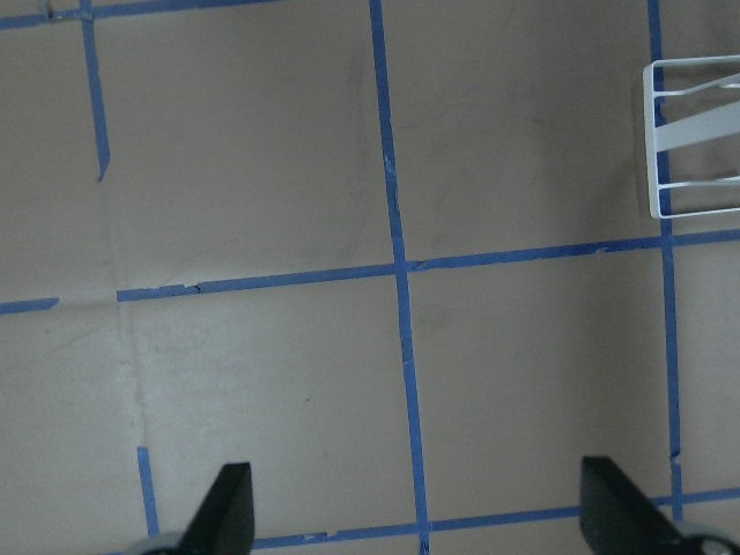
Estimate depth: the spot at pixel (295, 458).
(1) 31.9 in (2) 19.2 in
(2)
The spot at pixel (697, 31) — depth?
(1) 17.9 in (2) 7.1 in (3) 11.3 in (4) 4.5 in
(1)
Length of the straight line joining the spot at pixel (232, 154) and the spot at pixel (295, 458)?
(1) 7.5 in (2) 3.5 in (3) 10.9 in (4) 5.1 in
(3)
